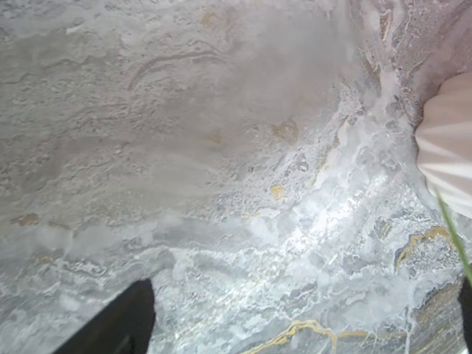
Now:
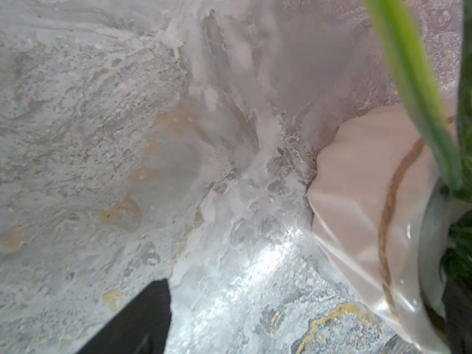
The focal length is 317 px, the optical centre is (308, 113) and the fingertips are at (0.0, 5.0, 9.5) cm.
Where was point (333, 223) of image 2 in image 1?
[449, 144]
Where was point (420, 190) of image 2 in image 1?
out of view
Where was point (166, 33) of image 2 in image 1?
out of view
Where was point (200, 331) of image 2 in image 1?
[331, 227]
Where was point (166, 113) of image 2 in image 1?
[319, 59]
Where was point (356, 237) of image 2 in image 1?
out of view
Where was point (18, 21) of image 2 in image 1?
out of view
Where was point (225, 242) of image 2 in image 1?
[353, 162]
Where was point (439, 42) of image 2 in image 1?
out of view
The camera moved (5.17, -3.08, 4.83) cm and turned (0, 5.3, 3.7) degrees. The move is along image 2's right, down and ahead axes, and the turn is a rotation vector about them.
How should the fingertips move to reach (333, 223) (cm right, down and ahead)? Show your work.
In image 1: (449, 144)
Lens distortion: small
Corrected for the turn = (449, 144) rotated by (0, -5.3, -3.7) degrees = (417, 135)
Disparity in y = 135 - 223 = -88 px
Pixels from centre = 135 - 113 = 22 px
Depth = (focal length * move down - pixels from centre * move ahead) / disparity = (317 * (-3.08) - 22 * 4.83) / (-88) = (-976.36 - 106.26) / (-88) = -1082.62 / (-88) = 12.3 cm
Right of the camera ~ 0.9 cm
Down from the camera ~ 4.0 cm
Offset = (right, down, depth) - fingertips = (0.9, 4.0, 12.3) - (0.0, 5.0, 9.5) = (0.9, -1.0, 2.8) cm
Between the fingers? no
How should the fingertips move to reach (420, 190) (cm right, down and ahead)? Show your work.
In image 1: out of view, so can't triangulate
Depth ~ 9.7 cm
Right of the camera ~ 3.4 cm
Down from the camera ~ 2.2 cm
Offset = (right, down, depth) - fingertips = (3.4, 2.2, 9.7) - (0.0, 5.0, 9.5) = (3.4, -2.8, 0.2) cm
Between the fingers? no
